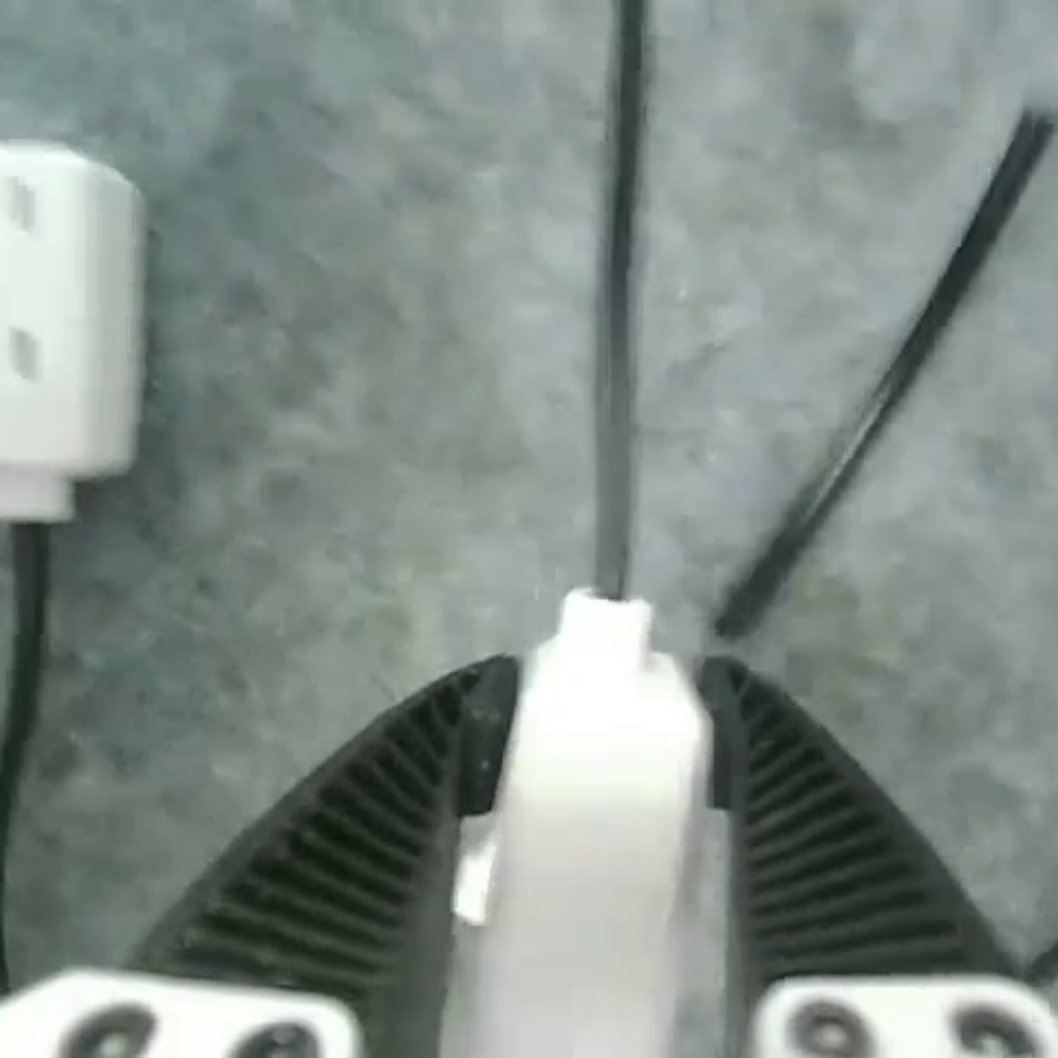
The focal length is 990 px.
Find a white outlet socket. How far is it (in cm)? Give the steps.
Pixel: (14, 298)
Endpoints: (24, 142), (24, 470)
Apparent span = 470 - 142 = 328 px
Physical span ≈ 4.9 cm
Distance = focal length * physical span / apparent span = 990 * 4.9 / 328 = 14.8 cm
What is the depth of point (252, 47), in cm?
16.7
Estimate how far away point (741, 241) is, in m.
0.173
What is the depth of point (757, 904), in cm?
8.8
